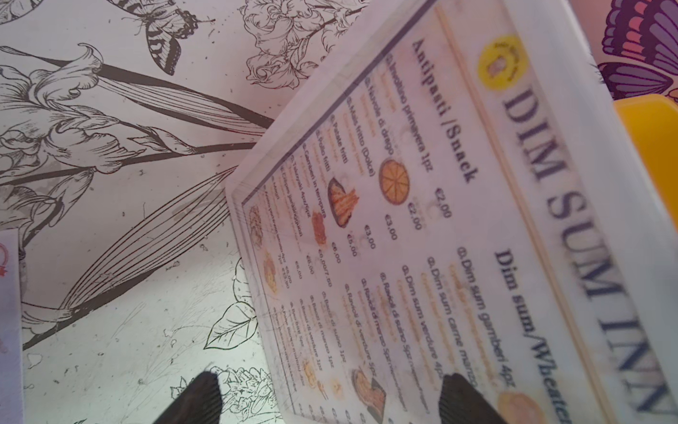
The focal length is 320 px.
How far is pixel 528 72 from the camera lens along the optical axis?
3.23 inches

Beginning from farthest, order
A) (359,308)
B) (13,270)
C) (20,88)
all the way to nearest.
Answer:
1. (20,88)
2. (13,270)
3. (359,308)

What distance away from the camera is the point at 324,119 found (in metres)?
0.146

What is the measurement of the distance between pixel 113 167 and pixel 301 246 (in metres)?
0.157

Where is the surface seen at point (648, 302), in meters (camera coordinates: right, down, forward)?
(0.066, 0.018, 0.070)

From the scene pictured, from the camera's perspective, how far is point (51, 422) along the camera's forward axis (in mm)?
185

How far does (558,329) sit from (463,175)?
0.046 meters

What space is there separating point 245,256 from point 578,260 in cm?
20.3

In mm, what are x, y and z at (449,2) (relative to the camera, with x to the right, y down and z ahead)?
(32, -58, 95)

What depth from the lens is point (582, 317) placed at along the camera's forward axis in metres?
0.080

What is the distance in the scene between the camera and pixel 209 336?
223mm

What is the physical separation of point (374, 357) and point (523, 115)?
0.351ft

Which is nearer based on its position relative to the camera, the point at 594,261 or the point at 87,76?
the point at 594,261

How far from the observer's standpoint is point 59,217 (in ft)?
0.689

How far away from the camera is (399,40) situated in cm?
11.0

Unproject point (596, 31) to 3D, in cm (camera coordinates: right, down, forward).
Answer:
(40.9, -26.8, 51.6)

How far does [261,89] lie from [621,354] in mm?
282

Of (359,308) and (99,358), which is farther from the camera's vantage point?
(99,358)

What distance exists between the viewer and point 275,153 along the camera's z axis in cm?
18.3

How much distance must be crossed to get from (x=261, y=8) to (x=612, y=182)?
1.057 ft

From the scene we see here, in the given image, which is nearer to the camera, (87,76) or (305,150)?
(305,150)

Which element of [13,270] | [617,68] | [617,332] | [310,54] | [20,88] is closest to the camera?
[617,332]

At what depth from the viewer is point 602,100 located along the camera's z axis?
7.3cm
